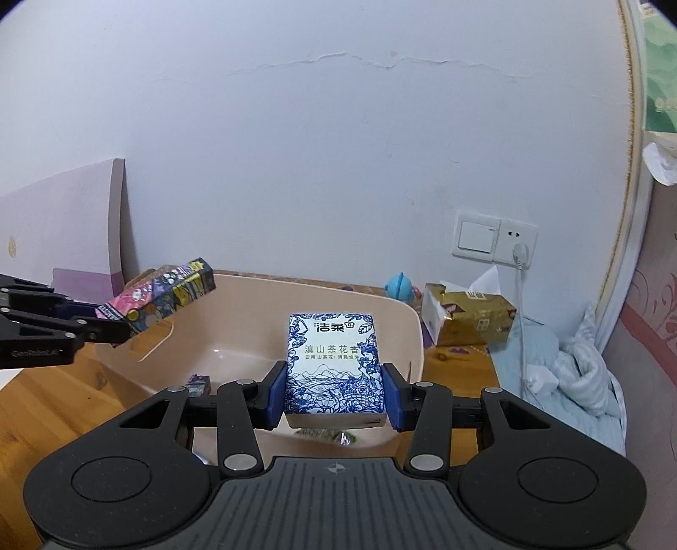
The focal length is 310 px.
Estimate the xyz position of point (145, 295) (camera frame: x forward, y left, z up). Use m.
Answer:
(0.231, 0.158, 0.002)

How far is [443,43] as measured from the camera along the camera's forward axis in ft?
1.346

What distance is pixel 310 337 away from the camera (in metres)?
0.150

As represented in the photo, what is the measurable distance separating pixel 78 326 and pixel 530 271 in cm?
71.0

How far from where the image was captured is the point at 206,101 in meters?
0.538

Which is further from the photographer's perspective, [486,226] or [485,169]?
[486,226]

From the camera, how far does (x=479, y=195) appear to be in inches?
20.89

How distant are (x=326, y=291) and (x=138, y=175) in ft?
2.093

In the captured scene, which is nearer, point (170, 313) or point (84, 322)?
point (84, 322)

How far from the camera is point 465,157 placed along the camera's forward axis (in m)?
0.506

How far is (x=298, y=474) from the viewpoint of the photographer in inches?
2.14

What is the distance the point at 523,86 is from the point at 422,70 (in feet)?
0.645

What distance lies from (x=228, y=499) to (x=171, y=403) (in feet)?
0.143

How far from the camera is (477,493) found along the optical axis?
0.150 ft

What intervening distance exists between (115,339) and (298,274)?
49.4 cm

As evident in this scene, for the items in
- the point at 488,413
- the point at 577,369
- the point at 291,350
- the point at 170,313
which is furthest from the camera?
the point at 577,369

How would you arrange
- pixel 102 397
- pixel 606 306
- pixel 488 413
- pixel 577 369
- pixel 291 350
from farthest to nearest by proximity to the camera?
pixel 606 306 → pixel 577 369 → pixel 102 397 → pixel 291 350 → pixel 488 413

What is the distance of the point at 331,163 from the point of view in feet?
1.845

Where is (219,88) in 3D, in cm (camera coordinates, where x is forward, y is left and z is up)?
(52.2, 24.1, 43.8)

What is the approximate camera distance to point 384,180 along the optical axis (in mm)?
558

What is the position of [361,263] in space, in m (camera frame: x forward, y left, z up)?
(0.640, -0.054, 0.071)

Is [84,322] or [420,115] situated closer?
[84,322]

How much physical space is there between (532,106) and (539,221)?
231 millimetres
